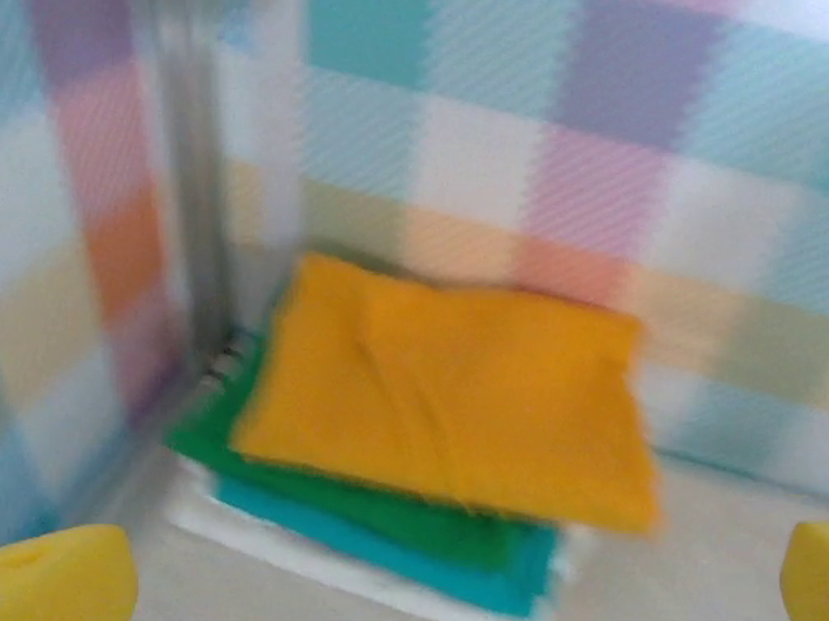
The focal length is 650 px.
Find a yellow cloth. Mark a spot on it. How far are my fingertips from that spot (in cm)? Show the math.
Where the fingertips would meet: at (457, 559), depth ~ 9.3 cm
Yellow cloth: at (485, 399), depth ~ 43.9 cm
Ahead = object depth - fingertip depth = 43.9 - 9.3 = 34.6 cm
Right of the fingertips ~ 2.2 cm
Down from the fingertips ~ 2.2 cm
Distance = sqrt(ahead**2 + right**2 + down**2) = sqrt(34.6**2 + 2.2**2 + 2.2**2) = 34.7 cm
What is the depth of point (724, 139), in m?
0.41
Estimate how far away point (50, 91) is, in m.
0.34
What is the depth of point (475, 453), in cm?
40.6
